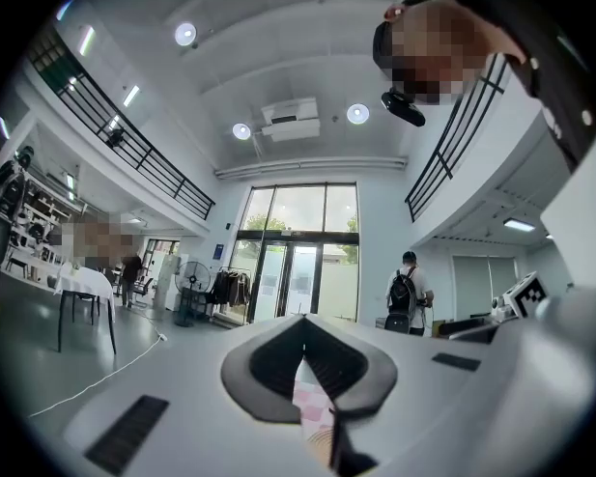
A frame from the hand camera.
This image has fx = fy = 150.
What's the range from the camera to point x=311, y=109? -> 291.2 centimetres
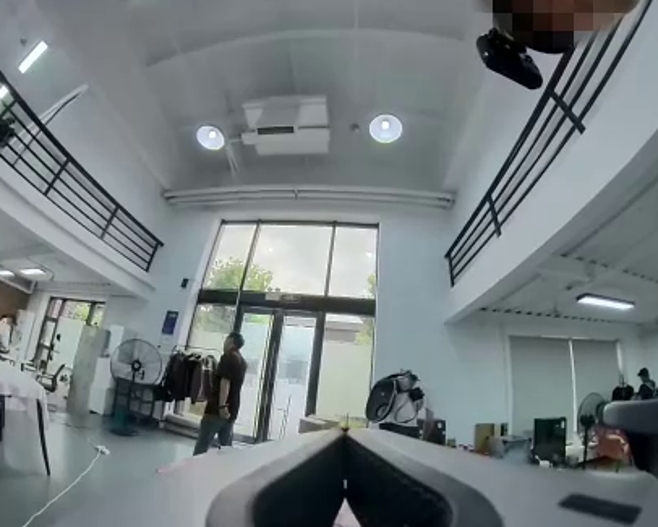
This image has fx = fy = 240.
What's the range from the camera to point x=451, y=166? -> 402.2 centimetres
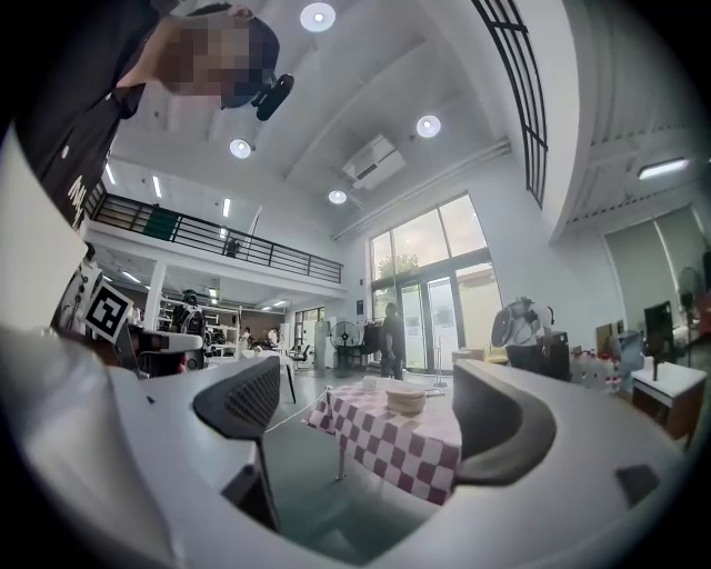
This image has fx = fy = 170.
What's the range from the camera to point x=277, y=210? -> 505.2 centimetres
